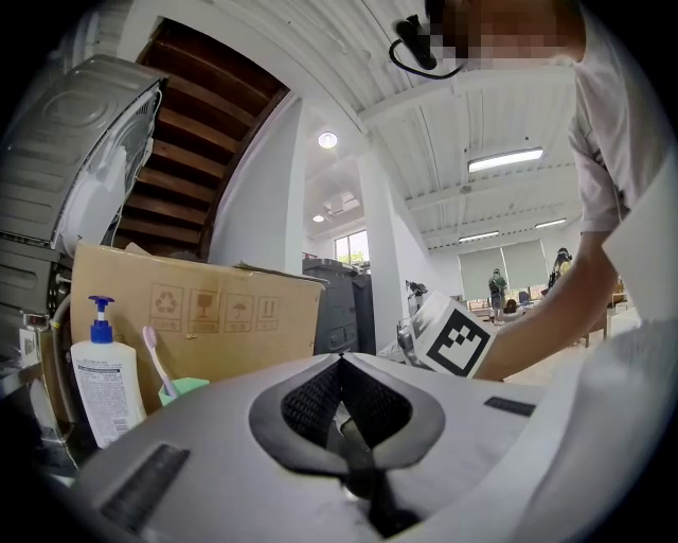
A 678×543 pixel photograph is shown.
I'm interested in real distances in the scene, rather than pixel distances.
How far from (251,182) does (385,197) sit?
1208 millimetres

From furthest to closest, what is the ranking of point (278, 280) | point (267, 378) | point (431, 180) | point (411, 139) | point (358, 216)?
point (358, 216)
point (431, 180)
point (411, 139)
point (278, 280)
point (267, 378)

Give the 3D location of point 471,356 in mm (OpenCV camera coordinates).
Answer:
(123, 80, 113)

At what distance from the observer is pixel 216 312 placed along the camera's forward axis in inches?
8.94

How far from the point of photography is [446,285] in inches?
196.46

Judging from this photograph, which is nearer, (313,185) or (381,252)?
(381,252)

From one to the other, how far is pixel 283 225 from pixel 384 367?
2.432ft

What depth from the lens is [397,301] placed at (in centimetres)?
120.7

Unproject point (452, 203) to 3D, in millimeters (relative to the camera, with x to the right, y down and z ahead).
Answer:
(2425, -1453, 2866)

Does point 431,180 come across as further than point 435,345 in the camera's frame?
Yes

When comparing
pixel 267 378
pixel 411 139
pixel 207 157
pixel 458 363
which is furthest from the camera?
pixel 411 139

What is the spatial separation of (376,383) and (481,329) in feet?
0.413

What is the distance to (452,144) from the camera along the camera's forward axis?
158.1 centimetres

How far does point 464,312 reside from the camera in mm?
125

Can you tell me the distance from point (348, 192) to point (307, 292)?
2.793 meters

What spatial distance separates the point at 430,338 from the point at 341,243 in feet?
11.878

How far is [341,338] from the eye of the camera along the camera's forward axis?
1042 millimetres

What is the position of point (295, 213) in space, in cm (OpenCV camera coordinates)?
(-21.9, -27.9, 74.0)

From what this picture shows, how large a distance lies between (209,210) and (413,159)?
281.2 cm

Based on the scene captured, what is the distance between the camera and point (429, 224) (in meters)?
3.840

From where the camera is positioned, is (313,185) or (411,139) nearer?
(411,139)

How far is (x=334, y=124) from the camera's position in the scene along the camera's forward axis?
1.250m

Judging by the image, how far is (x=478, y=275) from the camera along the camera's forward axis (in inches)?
188.00
